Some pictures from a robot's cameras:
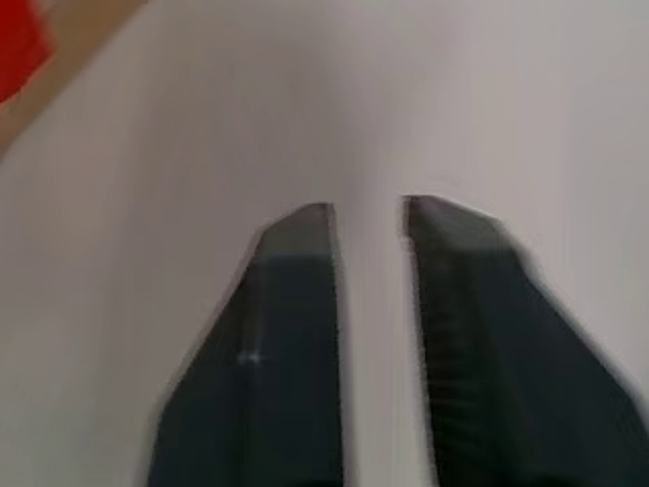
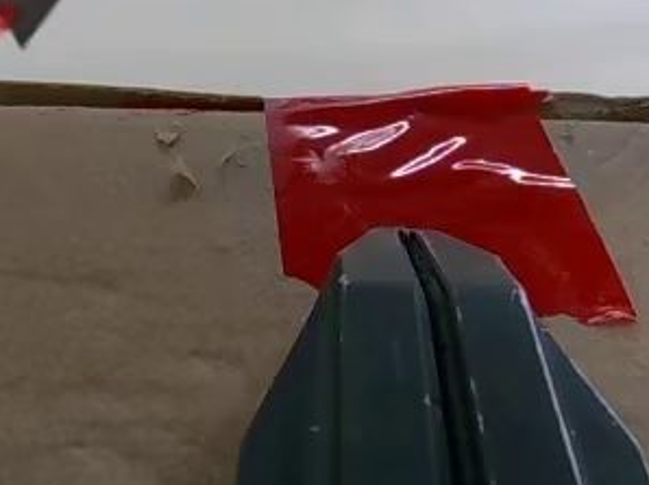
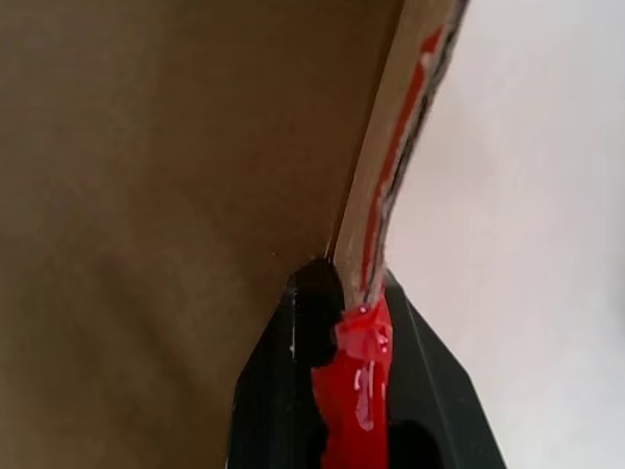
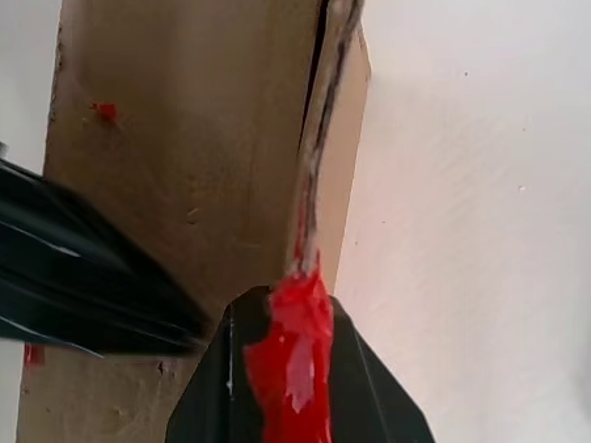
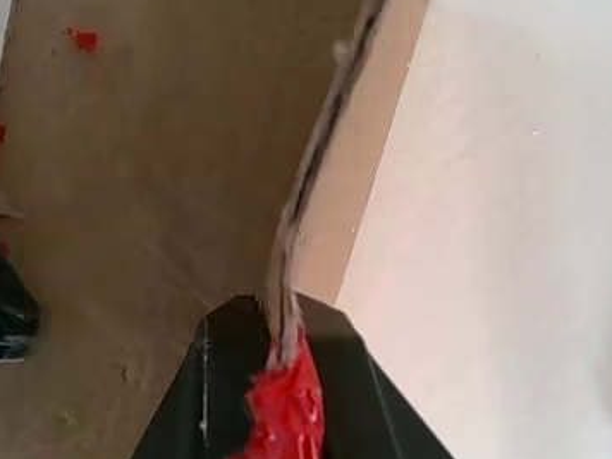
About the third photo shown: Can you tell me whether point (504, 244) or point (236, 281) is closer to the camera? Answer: Point (236, 281).
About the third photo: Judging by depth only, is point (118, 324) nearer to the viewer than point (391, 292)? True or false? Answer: False.
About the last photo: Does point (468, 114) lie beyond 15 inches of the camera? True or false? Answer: False.
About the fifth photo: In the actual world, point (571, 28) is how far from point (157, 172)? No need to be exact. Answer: 5 inches.
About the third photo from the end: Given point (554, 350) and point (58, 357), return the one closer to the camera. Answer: Point (58, 357).
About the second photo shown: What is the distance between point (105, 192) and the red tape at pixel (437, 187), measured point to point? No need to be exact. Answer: 2 inches.
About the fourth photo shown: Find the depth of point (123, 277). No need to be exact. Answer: 4 inches.
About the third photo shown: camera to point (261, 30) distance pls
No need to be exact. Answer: 4 inches.
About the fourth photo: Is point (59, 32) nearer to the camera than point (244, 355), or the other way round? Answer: Point (244, 355).
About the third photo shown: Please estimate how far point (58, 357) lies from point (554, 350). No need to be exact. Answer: 5 inches.
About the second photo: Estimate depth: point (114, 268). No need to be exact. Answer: 4 inches.
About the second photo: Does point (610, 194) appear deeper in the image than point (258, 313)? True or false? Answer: True.
